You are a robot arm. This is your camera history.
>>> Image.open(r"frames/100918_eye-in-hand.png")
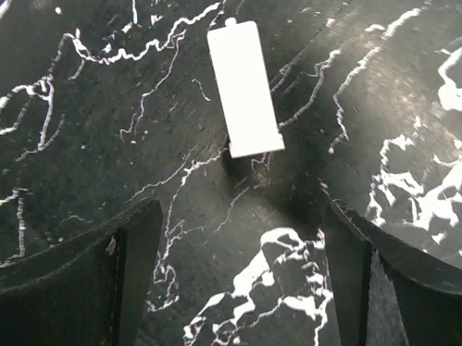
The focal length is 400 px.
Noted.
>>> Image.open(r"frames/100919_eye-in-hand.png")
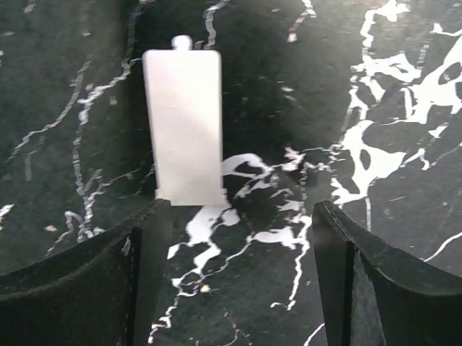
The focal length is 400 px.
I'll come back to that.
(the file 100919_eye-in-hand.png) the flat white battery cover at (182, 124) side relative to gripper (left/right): left
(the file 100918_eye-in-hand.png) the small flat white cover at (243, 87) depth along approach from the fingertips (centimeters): 6.9
